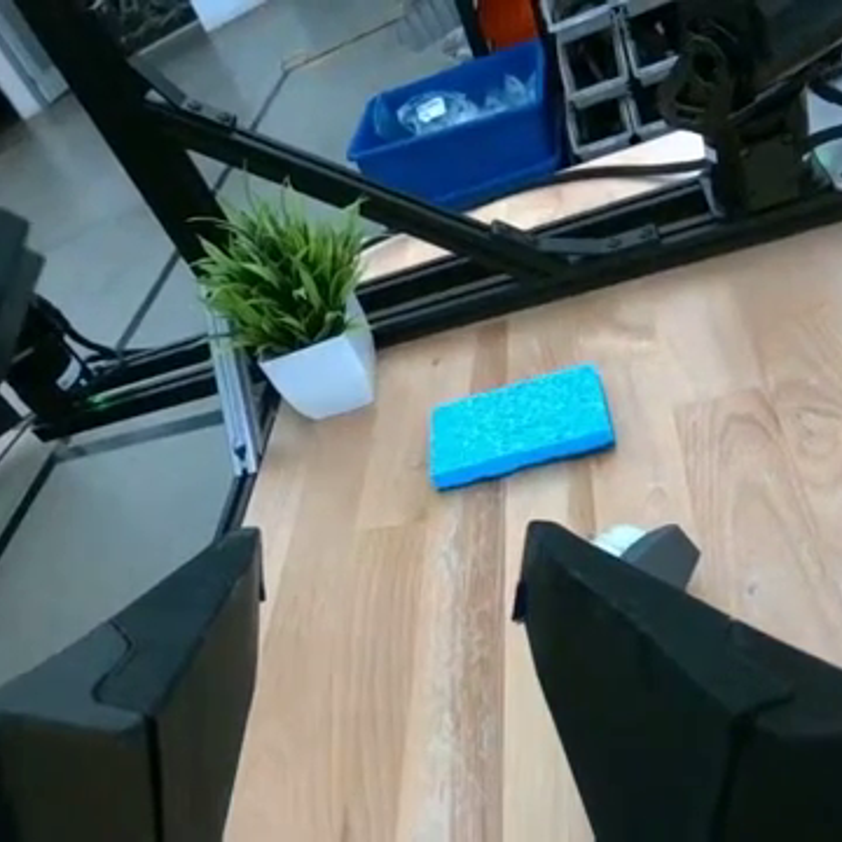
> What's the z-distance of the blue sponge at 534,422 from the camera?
About 43.6 centimetres.
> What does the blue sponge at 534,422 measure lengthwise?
About 10.2 centimetres.
